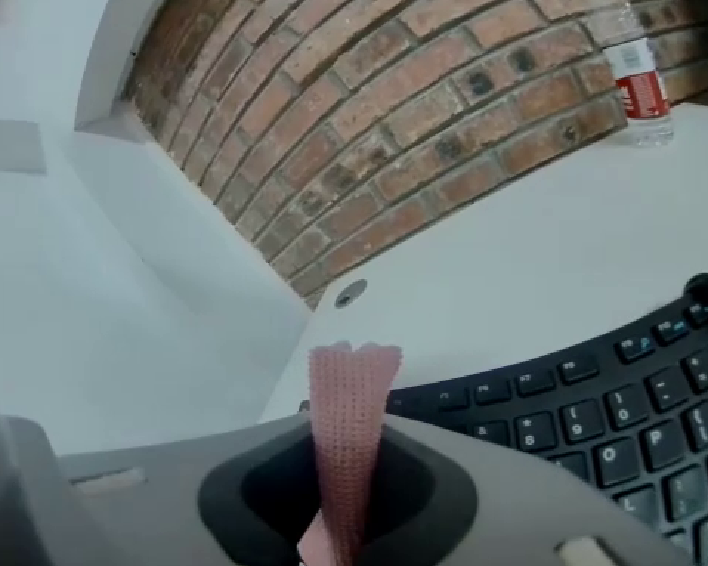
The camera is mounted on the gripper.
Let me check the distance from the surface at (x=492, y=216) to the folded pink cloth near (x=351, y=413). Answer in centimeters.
The real-world distance between the surface at (x=492, y=216) and the folded pink cloth near (x=351, y=413) is approximately 29.5 centimeters.
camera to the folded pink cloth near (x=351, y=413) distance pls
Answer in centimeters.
Looking through the camera, the folded pink cloth near (x=351, y=413) is about 6.9 centimeters away.
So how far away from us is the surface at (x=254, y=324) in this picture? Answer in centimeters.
From the lens, the surface at (x=254, y=324) is about 43.0 centimeters away.
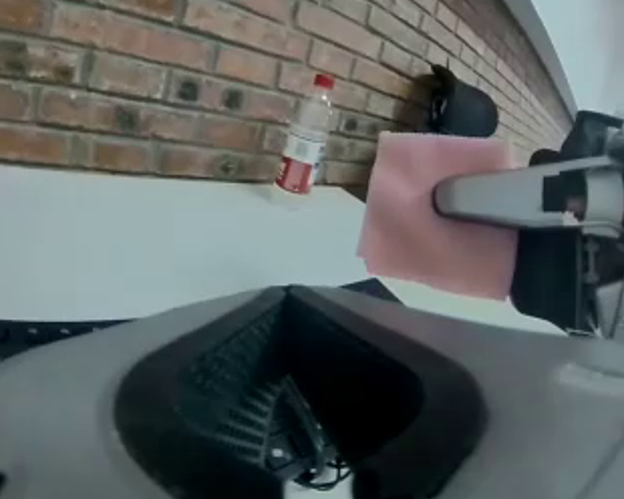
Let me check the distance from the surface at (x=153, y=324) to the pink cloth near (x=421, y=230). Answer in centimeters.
The real-world distance between the surface at (x=153, y=324) and the pink cloth near (x=421, y=230) is approximately 16.2 centimeters.
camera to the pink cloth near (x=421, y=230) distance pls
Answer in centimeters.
Looking through the camera, the pink cloth near (x=421, y=230) is about 19.5 centimeters away.
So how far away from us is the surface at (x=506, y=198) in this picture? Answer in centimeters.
From the lens, the surface at (x=506, y=198) is about 15.4 centimeters away.
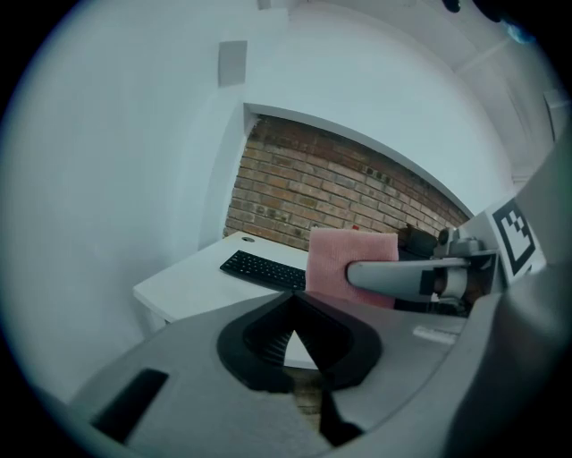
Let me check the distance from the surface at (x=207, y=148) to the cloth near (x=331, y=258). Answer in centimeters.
The real-world distance between the surface at (x=207, y=148) and the cloth near (x=331, y=258) is approximately 67.1 centimeters.
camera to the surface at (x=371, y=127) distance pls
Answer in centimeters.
Looking through the camera, the surface at (x=371, y=127) is about 51.7 centimeters away.
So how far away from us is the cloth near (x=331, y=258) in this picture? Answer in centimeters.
From the lens, the cloth near (x=331, y=258) is about 13.4 centimeters away.
